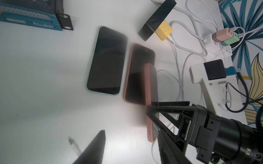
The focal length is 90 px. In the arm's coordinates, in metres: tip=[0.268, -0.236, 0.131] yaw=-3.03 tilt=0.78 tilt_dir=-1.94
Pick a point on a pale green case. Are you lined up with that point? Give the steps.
Pale green case: pixel (107, 59)
Where the gripper would land if lowered straight down: (108, 116)
Gap right in the picture ≈ -0.011 m
Gap up in the picture ≈ 0.118 m
Picture right, in the arm's axes = (cos(yaw), sin(yaw)) = (cos(-3.03), sin(-3.03)) = (-0.994, -0.111)
Picture up, in the arm's axes = (-sin(yaw), cos(yaw)) = (0.111, -0.994)
Move = gap right · picture right + gap up · picture up = -0.011 · (-0.994, -0.111) + 0.118 · (0.111, -0.994) = (0.024, -0.116) m
Target = tip + move = (0.268, -0.236) + (0.024, -0.116) = (0.292, -0.352) m
Length of the move = √(0.024² + (-0.116)²) = 0.118 m
Lined up (within 0.02 m)? 0.118 ≥ 0.02, so no
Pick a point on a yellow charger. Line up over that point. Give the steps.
Yellow charger: pixel (164, 30)
Where the gripper would land if lowered straight down: (108, 116)
Gap right in the picture ≈ 0.146 m
Gap up in the picture ≈ 0.225 m
Picture right, in the arm's axes = (cos(yaw), sin(yaw)) = (cos(-3.03), sin(-3.03)) = (-0.994, -0.111)
Picture up, in the arm's axes = (-sin(yaw), cos(yaw)) = (0.111, -0.994)
Move = gap right · picture right + gap up · picture up = 0.146 · (-0.994, -0.111) + 0.225 · (0.111, -0.994) = (-0.120, -0.240) m
Target = tip + move = (0.268, -0.236) + (-0.120, -0.240) = (0.148, -0.476) m
Length of the move = √((-0.120)² + (-0.240)²) = 0.268 m
Lined up before the move (within 0.02 m)? 0.268 ≥ 0.02, so no
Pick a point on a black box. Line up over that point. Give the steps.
Black box: pixel (156, 18)
Where the gripper would land if lowered straight down: (108, 116)
Gap right in the picture ≈ 0.100 m
Gap up in the picture ≈ 0.226 m
Picture right, in the arm's axes = (cos(yaw), sin(yaw)) = (cos(-3.03), sin(-3.03)) = (-0.994, -0.111)
Picture up, in the arm's axes = (-sin(yaw), cos(yaw)) = (0.111, -0.994)
Move = gap right · picture right + gap up · picture up = 0.100 · (-0.994, -0.111) + 0.226 · (0.111, -0.994) = (-0.074, -0.236) m
Target = tip + move = (0.268, -0.236) + (-0.074, -0.236) = (0.194, -0.472) m
Length of the move = √((-0.074)² + (-0.236)²) = 0.247 m
Lined up before the move (within 0.02 m)? 0.247 ≥ 0.02, so no
